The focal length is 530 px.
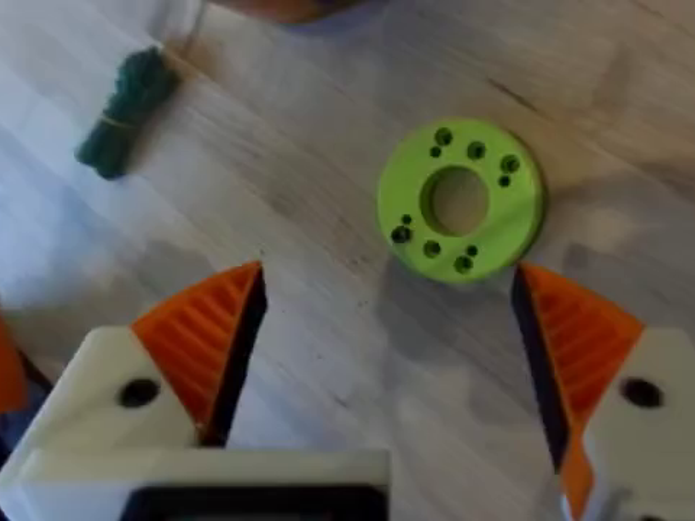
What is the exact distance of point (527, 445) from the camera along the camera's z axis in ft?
0.964

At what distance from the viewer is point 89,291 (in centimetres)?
42.4

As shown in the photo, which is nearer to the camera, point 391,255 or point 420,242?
point 420,242

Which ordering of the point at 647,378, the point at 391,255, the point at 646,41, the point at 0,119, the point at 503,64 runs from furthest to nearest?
the point at 0,119, the point at 391,255, the point at 503,64, the point at 646,41, the point at 647,378

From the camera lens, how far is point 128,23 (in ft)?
1.278

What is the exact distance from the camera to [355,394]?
1.098 feet

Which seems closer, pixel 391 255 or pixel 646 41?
pixel 646 41

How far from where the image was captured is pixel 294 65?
0.333m

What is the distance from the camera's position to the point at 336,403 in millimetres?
341

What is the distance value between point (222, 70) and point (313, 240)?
0.132m

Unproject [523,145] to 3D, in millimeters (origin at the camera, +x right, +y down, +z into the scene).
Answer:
(94, -62, 278)

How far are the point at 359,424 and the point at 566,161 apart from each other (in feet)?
0.655

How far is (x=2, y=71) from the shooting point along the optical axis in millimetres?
450

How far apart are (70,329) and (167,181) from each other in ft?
0.505

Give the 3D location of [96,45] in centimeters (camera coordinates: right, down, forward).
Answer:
(-18.8, -16.1, 40.4)

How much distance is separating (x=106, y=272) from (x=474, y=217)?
285mm

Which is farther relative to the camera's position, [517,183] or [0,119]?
[0,119]

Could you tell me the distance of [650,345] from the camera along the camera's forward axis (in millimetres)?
157

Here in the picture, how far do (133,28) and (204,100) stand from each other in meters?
0.085

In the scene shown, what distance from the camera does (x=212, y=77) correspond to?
361 millimetres

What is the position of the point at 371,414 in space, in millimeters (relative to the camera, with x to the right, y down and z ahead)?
(15, 96, 332)

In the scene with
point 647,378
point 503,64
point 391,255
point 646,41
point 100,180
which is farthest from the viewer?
point 100,180
